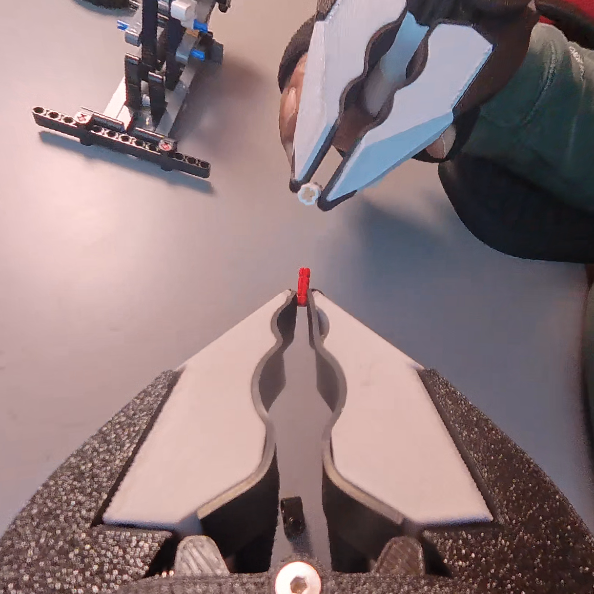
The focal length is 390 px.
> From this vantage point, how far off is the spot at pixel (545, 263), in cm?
33.2 cm
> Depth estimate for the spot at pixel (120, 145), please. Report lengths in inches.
10.0 in
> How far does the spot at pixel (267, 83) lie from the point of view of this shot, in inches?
14.5 in
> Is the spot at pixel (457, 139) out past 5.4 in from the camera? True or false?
True
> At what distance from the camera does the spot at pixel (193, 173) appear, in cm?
26.4 cm
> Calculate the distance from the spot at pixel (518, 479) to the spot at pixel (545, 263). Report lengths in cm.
32.1 cm
